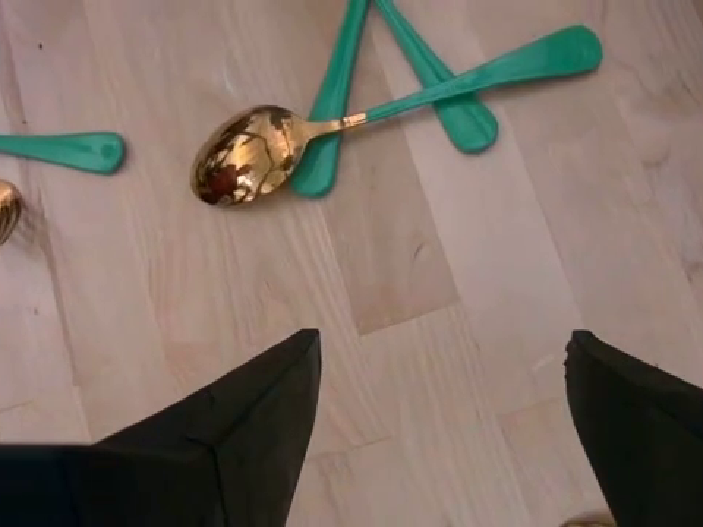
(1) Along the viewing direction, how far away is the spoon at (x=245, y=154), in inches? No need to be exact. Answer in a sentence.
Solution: The spoon at (x=245, y=154) sits 9 in from the camera.
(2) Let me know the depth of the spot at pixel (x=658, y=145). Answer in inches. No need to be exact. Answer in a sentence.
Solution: The estimated depth of the spot at pixel (x=658, y=145) from the camera is 8 in.
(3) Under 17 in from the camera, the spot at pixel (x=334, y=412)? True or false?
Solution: True
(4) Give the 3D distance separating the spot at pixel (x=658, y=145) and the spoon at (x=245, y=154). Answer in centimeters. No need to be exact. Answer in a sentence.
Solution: The direct distance between the spot at pixel (x=658, y=145) and the spoon at (x=245, y=154) works out to 18 cm.
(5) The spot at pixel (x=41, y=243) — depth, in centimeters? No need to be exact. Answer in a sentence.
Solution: From where the picture was taken, the spot at pixel (x=41, y=243) is about 26 cm away.
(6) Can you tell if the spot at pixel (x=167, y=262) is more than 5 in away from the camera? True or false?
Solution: True
